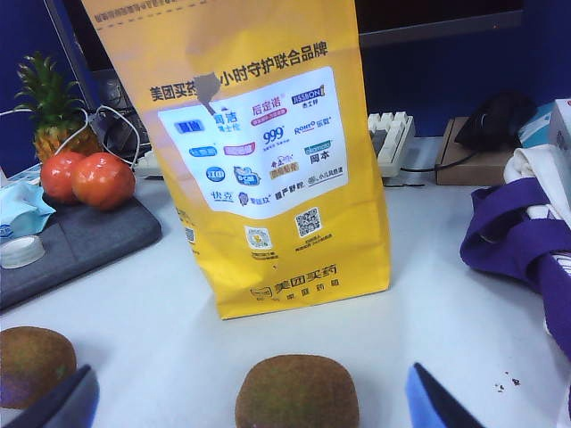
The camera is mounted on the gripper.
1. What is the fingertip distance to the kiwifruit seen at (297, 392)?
Approx. 0.147 m
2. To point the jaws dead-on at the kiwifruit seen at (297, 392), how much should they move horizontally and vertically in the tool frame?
0.011 m to the right / 0.123 m down
